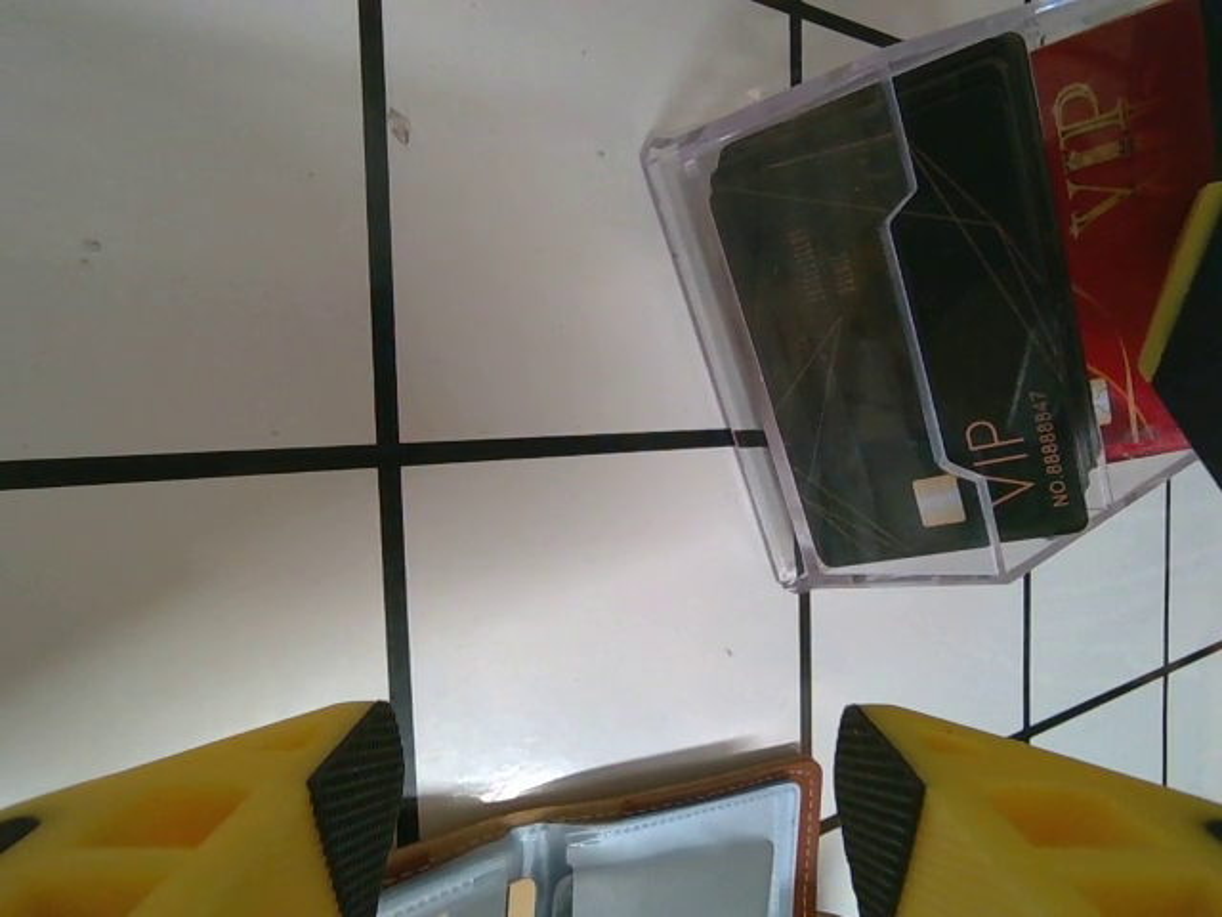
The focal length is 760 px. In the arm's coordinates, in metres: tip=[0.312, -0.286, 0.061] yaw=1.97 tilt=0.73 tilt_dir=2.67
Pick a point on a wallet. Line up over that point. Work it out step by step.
Wallet: pixel (722, 845)
Going straight down, the gripper lands at: (455, 647)
Error right in the image ≈ 0.056 m
Error up in the image ≈ -0.049 m
Image right, in the arm's axes = (cos(yaw), sin(yaw)) = (cos(1.97), sin(1.97)) = (-0.389, 0.921)
Image up, in the arm's axes = (-sin(yaw), cos(yaw)) = (-0.921, -0.389)
Move = error right · image right + error up · image up = 0.056 · (-0.389, 0.921) + (-0.049) · (-0.921, -0.389) = (0.023, 0.071) m
Target = tip + move = (0.312, -0.286) + (0.023, 0.071) = (0.335, -0.215) m
Length of the move = √(0.023² + 0.071²) = 0.075 m
Lined up before moving (within 0.02 m)? 0.075 ≥ 0.02, so no
